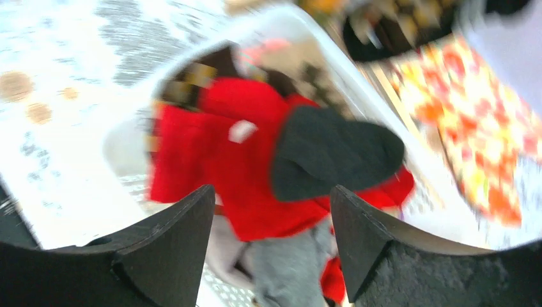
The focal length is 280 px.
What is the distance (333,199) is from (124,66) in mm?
327

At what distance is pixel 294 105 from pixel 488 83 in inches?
14.32

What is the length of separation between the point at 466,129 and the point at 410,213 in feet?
0.570

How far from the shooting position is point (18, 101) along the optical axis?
1.015 ft

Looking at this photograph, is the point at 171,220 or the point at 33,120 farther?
the point at 33,120

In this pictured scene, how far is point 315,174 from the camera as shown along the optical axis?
25.0cm

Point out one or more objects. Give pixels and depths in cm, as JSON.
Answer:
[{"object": "red sock", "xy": [211, 160], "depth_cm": 23.4}]

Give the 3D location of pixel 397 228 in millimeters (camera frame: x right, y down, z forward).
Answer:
(38, 22, 85)

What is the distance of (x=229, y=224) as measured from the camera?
227mm

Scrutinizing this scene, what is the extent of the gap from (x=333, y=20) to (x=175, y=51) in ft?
0.738

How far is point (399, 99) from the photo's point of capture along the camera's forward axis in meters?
0.384

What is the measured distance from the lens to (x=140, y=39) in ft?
1.165

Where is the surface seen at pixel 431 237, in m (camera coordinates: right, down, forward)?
(0.046, 0.023, 0.079)

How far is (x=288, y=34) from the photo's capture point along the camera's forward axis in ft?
1.017

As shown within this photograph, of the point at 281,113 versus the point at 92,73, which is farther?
the point at 92,73

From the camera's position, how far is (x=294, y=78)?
31.0cm

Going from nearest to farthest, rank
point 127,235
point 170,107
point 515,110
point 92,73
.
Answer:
point 127,235
point 170,107
point 92,73
point 515,110

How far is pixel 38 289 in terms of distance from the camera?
0.043 meters
